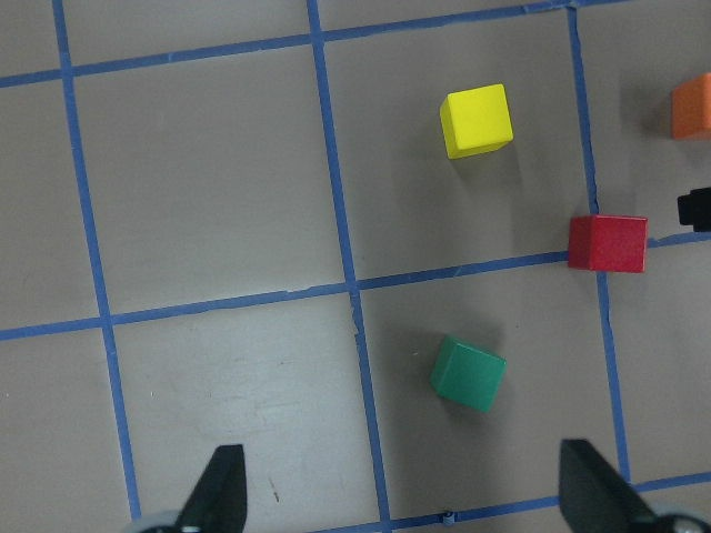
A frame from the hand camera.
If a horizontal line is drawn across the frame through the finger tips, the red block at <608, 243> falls above it.
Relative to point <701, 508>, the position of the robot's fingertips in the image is higher.
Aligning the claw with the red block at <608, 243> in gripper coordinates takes 0.204 meters to the right and 0.046 meters up.
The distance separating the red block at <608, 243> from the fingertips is 0.365 meters.
